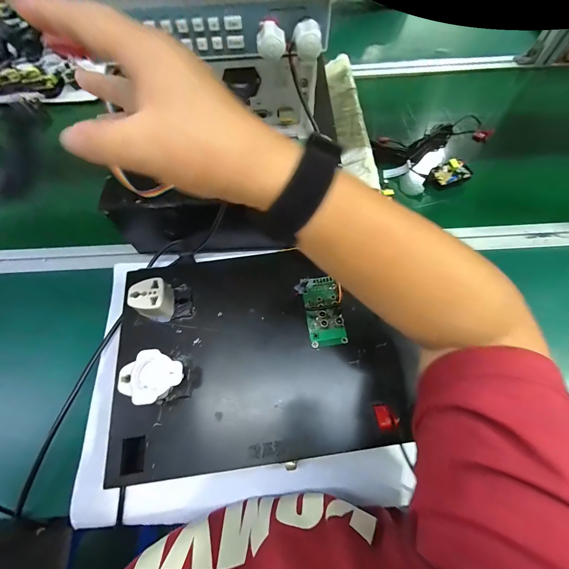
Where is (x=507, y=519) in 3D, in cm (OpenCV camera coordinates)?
(9.9, 10.5, 12.6)

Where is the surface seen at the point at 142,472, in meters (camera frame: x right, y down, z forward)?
(-0.132, 0.175, 0.264)

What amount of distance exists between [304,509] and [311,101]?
1.324ft

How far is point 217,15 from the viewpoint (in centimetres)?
22.7

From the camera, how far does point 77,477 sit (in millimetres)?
309

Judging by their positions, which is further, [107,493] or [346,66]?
[346,66]

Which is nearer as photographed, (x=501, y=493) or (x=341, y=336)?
(x=501, y=493)

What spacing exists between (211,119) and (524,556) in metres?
0.232

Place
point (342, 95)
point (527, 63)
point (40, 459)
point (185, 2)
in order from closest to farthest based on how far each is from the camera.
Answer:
1. point (185, 2)
2. point (40, 459)
3. point (342, 95)
4. point (527, 63)

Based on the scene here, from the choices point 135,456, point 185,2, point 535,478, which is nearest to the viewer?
point 535,478

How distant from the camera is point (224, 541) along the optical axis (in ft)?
0.811

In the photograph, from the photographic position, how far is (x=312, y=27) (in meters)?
0.220

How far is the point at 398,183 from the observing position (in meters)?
0.493

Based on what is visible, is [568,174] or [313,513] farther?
[568,174]

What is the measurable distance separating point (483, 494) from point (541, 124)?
2.413ft

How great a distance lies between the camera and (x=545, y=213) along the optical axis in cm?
55.8

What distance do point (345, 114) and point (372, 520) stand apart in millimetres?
546

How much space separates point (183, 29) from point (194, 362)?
30.4cm

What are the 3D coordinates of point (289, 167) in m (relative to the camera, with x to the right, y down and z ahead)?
(0.002, -0.058, 0.140)

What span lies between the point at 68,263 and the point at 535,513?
0.564m

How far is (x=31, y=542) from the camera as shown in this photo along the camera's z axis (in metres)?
0.359

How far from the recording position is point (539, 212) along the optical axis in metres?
0.567

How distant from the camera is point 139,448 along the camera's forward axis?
0.897ft
